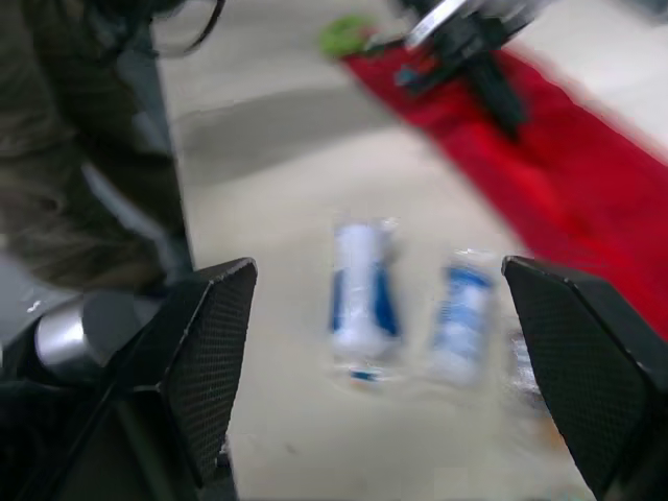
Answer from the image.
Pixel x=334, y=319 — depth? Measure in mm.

241 mm

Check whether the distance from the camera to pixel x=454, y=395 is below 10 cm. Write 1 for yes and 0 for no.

0

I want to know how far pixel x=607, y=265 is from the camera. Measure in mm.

259 mm

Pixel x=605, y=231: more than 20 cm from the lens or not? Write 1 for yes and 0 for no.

1

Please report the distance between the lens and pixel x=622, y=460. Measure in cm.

6.2 cm

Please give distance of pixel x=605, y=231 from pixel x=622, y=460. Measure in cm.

25.9 cm

